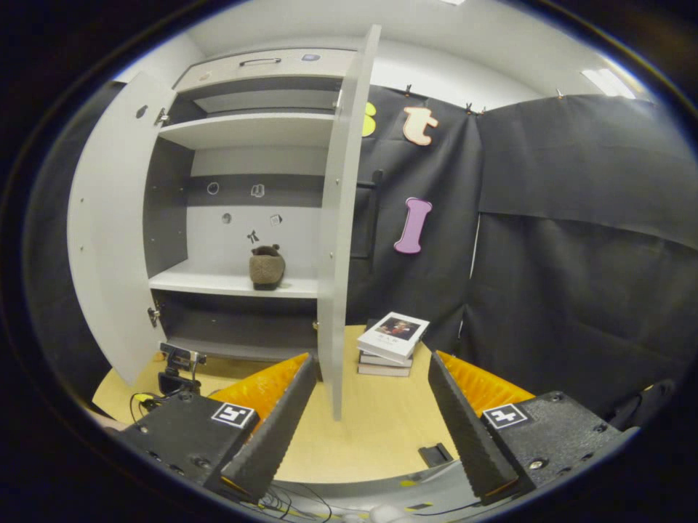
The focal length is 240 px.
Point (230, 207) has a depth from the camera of 0.698 m.
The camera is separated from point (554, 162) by 0.599 m.
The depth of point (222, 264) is 0.704 m.
